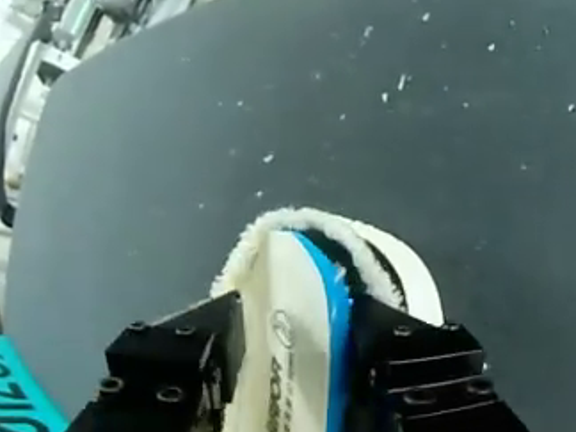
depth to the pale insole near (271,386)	0.118 m
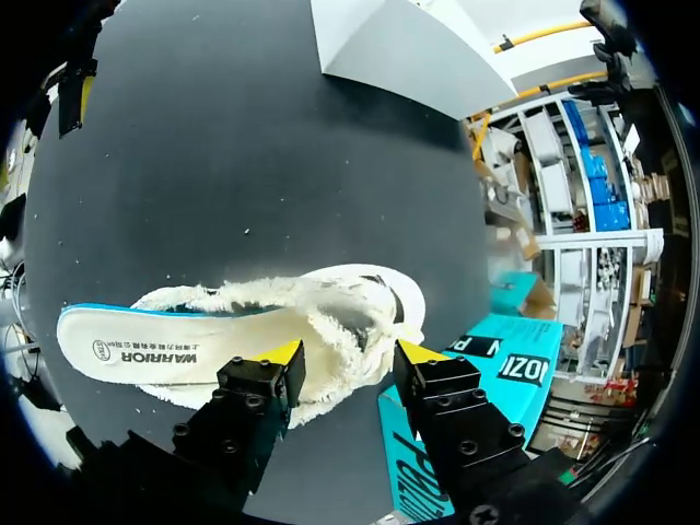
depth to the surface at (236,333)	0.127 m
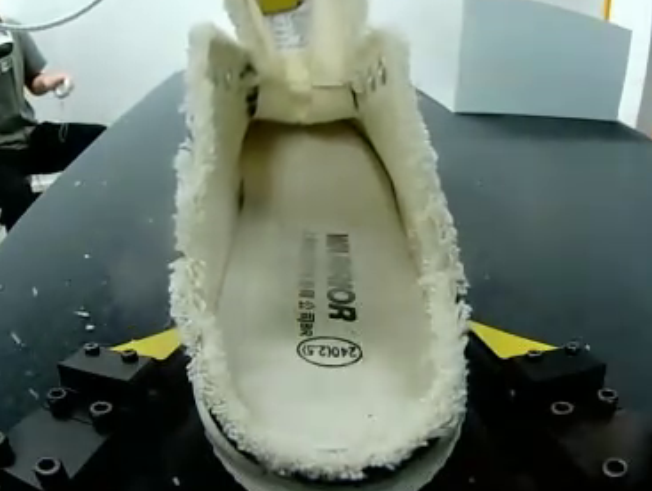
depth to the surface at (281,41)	0.166 m
